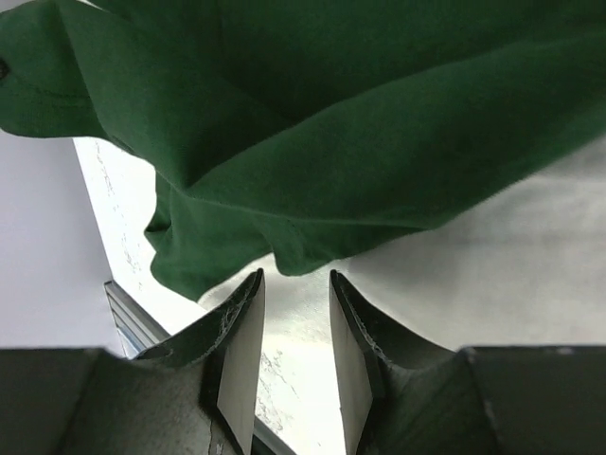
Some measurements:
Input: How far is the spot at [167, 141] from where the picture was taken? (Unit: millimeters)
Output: About 116 mm.
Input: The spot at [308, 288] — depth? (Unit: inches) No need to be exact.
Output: It's about 7 in away.
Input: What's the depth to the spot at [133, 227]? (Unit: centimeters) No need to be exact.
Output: Its depth is about 37 cm.
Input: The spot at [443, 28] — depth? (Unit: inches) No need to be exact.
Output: It's 4 in away.
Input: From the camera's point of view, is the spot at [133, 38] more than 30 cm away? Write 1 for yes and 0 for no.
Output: 0
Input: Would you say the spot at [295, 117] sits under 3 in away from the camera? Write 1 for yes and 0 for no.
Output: 0
